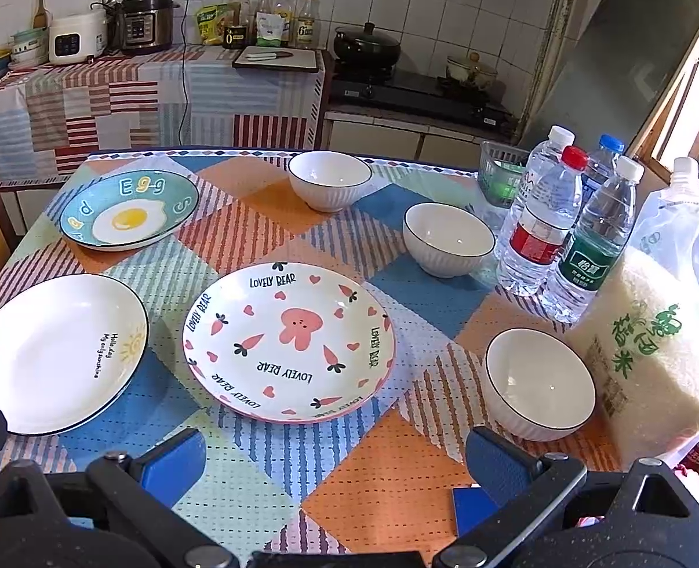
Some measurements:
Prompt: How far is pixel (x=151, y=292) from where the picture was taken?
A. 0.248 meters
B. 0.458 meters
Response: B

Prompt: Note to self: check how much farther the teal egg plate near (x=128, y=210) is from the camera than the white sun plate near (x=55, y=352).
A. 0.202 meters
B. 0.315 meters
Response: A

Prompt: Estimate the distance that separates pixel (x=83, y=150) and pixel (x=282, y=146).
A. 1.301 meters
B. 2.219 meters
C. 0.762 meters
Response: C

